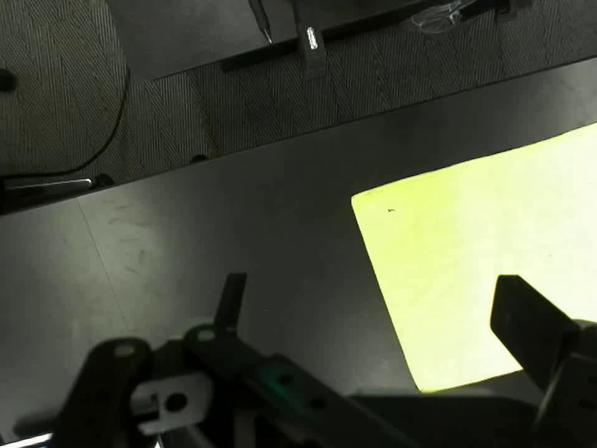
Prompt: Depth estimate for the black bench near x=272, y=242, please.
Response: 620 mm

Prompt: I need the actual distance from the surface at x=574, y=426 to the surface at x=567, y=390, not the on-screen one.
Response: 13 mm

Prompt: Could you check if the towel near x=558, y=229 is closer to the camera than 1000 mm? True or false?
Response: true

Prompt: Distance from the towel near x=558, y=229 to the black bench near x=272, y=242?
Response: 374 mm

